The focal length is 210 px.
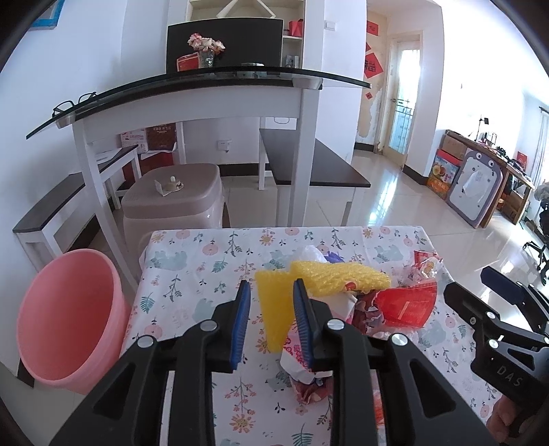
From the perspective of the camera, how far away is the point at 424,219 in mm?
1430

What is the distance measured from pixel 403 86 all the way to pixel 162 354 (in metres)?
3.44

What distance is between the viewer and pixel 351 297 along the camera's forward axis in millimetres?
150

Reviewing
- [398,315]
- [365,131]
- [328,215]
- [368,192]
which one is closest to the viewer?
[398,315]

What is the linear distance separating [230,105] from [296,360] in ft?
1.52

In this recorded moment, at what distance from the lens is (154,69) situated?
1.03 metres

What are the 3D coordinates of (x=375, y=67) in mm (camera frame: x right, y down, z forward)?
(1446, -2345, 2028)

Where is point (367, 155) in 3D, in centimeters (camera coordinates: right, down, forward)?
(134.5, -110.0, 265.6)

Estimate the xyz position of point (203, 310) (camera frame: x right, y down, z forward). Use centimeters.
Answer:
(-8.2, 9.2, 23.1)

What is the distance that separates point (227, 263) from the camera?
0.29m

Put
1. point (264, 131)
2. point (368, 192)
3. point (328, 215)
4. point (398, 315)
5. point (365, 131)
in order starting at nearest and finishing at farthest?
point (398, 315) < point (264, 131) < point (328, 215) < point (368, 192) < point (365, 131)

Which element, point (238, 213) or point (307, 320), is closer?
point (307, 320)

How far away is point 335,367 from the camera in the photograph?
6.2cm

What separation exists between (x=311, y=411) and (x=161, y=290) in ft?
0.75

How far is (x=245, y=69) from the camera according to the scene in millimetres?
238

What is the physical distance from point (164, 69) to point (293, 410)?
1839 mm

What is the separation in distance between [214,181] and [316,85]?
0.36 m

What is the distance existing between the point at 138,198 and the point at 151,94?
0.863ft

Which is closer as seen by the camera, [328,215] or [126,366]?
[126,366]

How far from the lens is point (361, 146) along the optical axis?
2.79m

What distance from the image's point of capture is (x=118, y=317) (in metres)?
0.17

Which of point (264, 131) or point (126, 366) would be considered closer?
point (126, 366)

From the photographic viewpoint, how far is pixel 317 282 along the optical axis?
0.471ft
